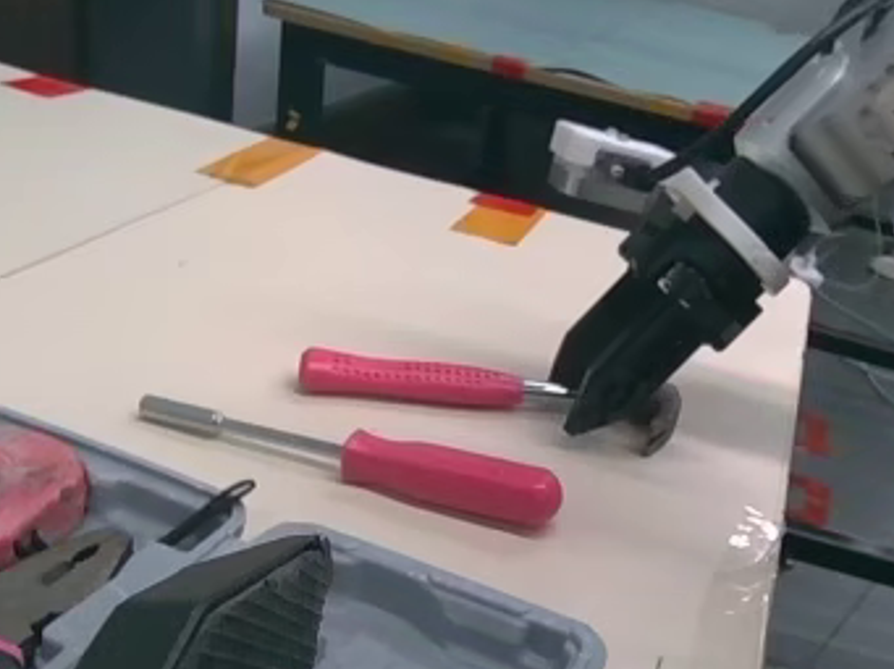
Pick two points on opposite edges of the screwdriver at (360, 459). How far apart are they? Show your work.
Actual span ≈ 17.3 cm
Opposite edges: (141, 410), (560, 504)
Span in the image = sqrt((560 - 141)^2 + (504 - 410)^2) = 429 px
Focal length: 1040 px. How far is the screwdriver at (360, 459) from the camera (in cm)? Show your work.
Depth = focal length * actual span / span in the image = 1040 * 17.3 / 429 = 41.9 cm
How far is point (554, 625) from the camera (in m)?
0.320
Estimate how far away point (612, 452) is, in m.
0.465
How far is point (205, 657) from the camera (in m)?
0.072
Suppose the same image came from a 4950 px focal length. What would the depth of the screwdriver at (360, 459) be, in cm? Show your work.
Depth = focal length * actual span / span in the image = 4950 * 17.3 / 429 = 199.6 cm
